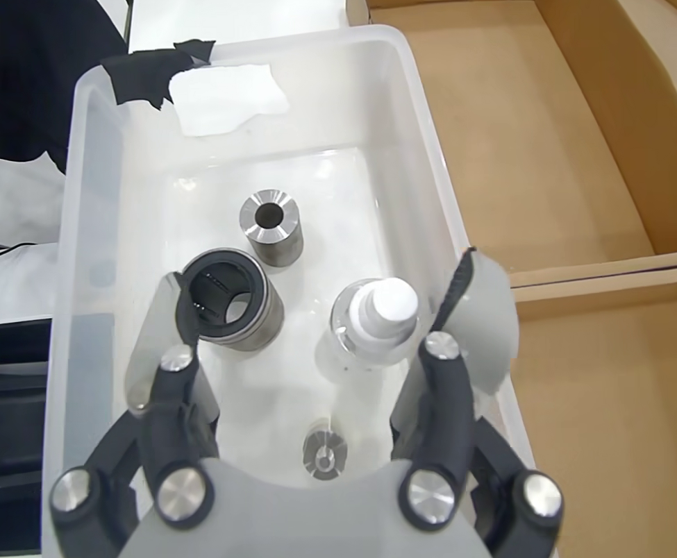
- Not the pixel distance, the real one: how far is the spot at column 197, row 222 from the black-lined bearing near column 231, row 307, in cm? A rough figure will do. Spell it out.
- Eight centimetres
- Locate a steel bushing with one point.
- column 270, row 226
